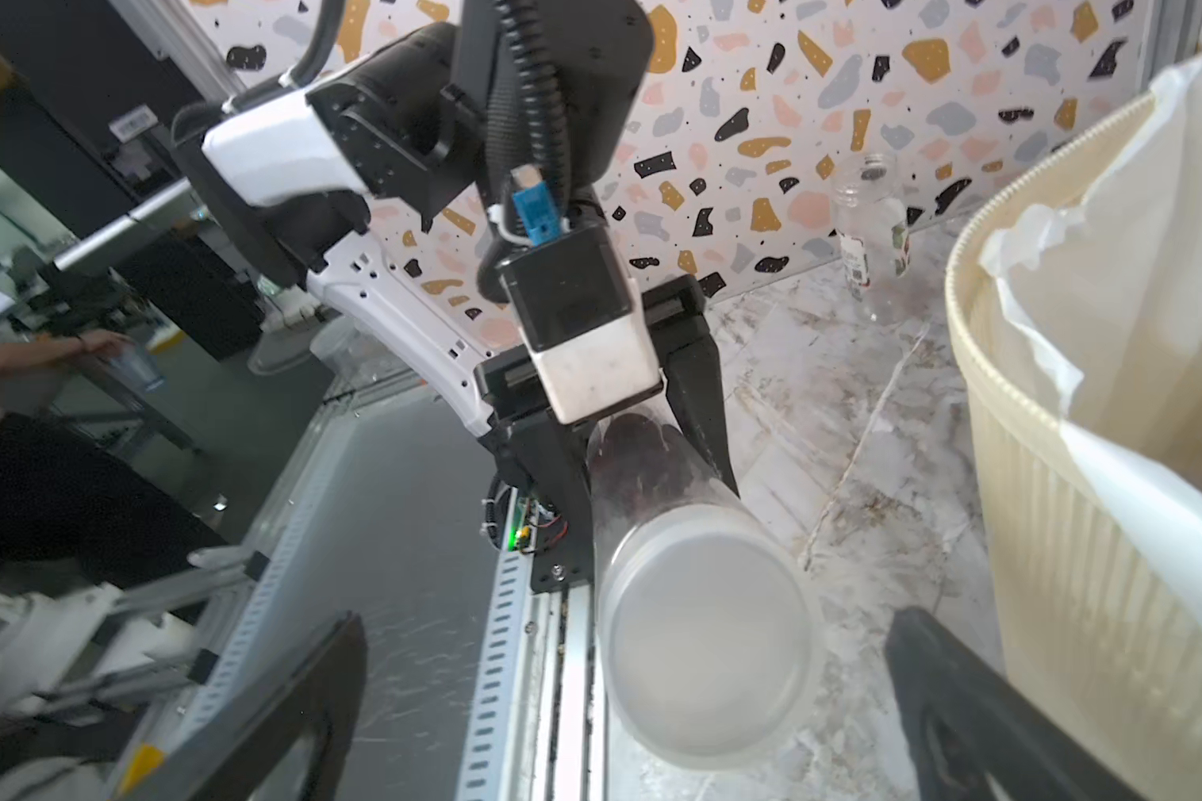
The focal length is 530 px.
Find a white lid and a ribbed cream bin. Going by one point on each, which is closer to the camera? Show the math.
White lid: at (711, 641), depth ≈ 12.4 cm
Ribbed cream bin: at (1112, 658), depth ≈ 18.2 cm
Comparison: 12.4 < 18.2
Answer: white lid
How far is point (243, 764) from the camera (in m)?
0.067
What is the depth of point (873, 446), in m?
0.487
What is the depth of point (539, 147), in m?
0.155
